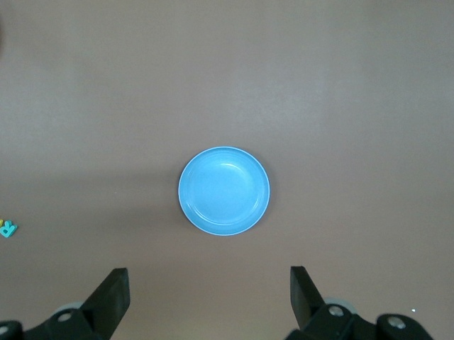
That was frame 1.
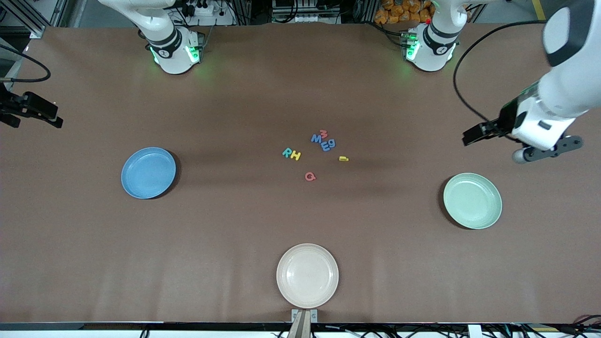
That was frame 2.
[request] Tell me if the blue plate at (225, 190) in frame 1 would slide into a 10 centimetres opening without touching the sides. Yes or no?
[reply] No.
